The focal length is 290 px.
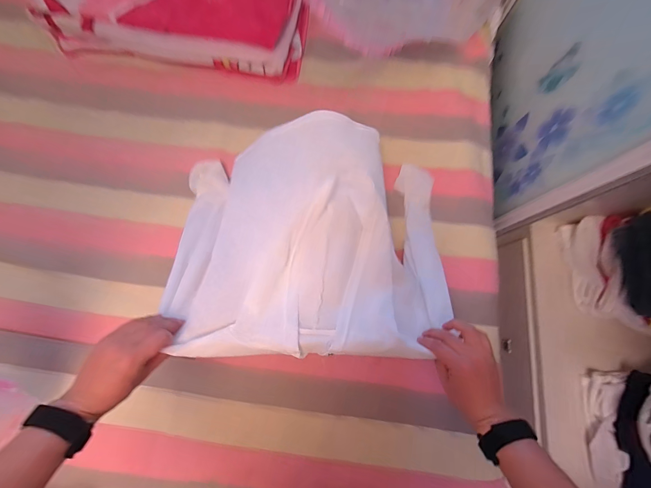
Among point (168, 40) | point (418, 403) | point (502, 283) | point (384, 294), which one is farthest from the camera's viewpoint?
point (502, 283)

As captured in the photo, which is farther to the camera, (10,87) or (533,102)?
(10,87)

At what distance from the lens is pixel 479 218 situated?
27.28 inches

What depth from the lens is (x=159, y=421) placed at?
60.3 centimetres

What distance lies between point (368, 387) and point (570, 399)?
537 millimetres

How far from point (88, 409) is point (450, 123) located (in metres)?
0.923

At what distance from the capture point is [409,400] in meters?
0.633

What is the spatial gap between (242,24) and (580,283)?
1.128m

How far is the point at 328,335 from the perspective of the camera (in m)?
0.459

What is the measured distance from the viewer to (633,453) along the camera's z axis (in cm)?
62.8

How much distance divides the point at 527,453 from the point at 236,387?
54.5 centimetres

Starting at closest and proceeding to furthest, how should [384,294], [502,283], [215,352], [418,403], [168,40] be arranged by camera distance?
[215,352]
[384,294]
[418,403]
[168,40]
[502,283]

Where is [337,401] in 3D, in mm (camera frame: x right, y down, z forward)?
(27, 360, 665)

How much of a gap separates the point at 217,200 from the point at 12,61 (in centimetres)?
86.8

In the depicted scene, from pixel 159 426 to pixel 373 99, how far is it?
37.55 inches

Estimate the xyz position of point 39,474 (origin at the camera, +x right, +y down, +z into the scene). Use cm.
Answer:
(-29.2, 23.6, 29.9)

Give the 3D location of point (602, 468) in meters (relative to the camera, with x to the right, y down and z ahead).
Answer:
(0.637, 0.517, 0.674)

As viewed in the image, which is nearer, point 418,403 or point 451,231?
point 418,403

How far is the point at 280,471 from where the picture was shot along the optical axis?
0.621m

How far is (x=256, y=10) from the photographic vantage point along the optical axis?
0.764 m

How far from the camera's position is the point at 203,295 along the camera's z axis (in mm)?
499

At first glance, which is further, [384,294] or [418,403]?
[418,403]

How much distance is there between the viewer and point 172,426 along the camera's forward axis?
611 millimetres
